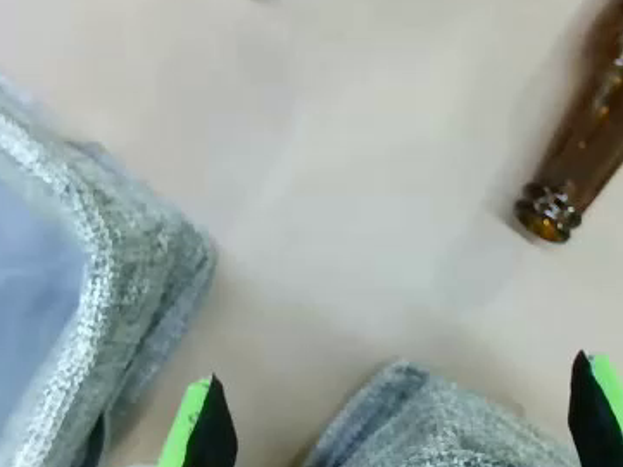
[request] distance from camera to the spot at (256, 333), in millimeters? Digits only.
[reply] 240
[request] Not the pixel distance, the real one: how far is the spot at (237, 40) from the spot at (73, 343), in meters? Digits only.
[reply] 0.153
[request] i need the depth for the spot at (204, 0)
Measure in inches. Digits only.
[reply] 9.8
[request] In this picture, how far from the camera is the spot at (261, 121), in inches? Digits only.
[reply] 9.7
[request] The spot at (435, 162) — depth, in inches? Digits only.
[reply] 9.7
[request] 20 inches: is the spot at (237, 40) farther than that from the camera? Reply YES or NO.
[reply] NO
